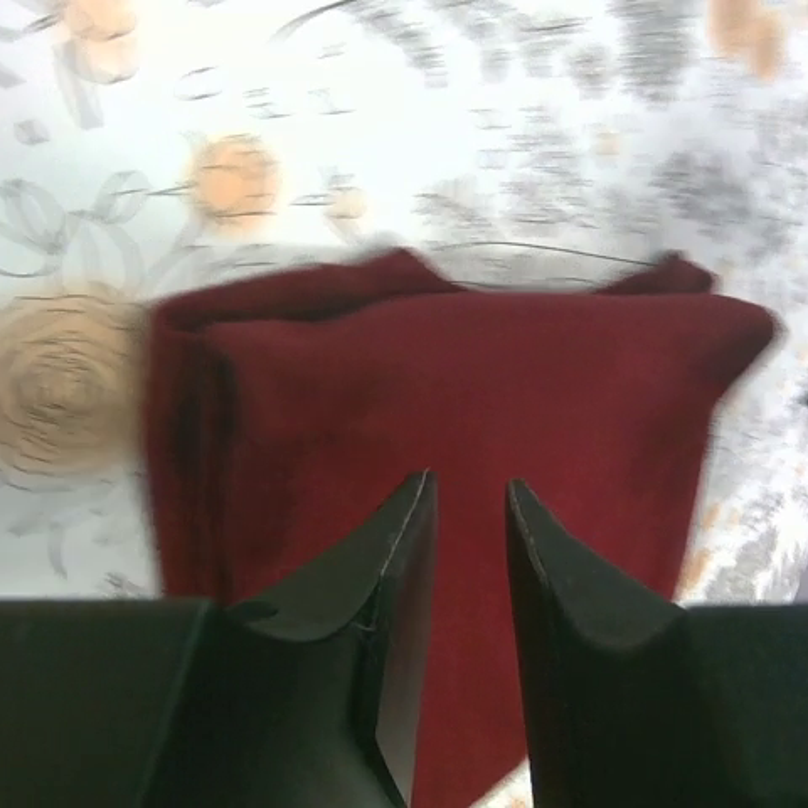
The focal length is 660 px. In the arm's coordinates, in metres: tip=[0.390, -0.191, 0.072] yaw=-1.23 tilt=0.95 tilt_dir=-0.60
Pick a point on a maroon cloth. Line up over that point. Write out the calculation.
Maroon cloth: at (307, 388)
Where the gripper would land: (341, 435)
Gap right in the picture ≈ -0.010 m
Gap up in the picture ≈ 0.016 m
Picture right, in the arm's axes = (cos(yaw), sin(yaw)) = (cos(-1.23), sin(-1.23)) = (0.334, -0.942)
Picture up, in the arm's axes = (-sin(yaw), cos(yaw)) = (0.942, 0.334)
Move = gap right × picture right + gap up × picture up = -0.010 × (0.334, -0.942) + 0.016 × (0.942, 0.334) = (0.012, 0.015) m
Goal = tip + move = (0.390, -0.191) + (0.012, 0.015) = (0.402, -0.176) m
Length of the move = √(0.012² + 0.015²) = 0.019 m
Lined up before the move (within 0.02 m)? 0.019 < 0.02, so yes
